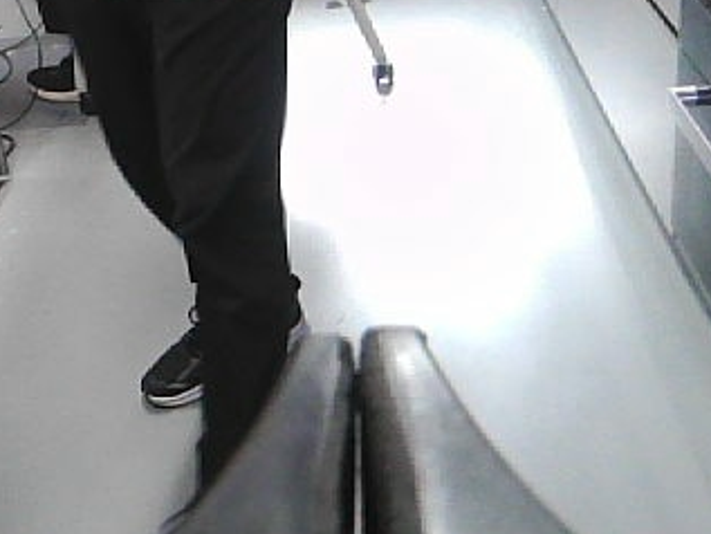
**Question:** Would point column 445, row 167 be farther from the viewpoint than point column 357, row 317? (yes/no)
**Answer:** yes

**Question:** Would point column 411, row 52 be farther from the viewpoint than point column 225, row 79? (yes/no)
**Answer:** yes

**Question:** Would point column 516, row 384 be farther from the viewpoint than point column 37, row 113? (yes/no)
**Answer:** no

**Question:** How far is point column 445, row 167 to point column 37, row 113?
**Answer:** roughly 101 centimeters

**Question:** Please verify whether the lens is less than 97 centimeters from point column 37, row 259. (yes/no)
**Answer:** no

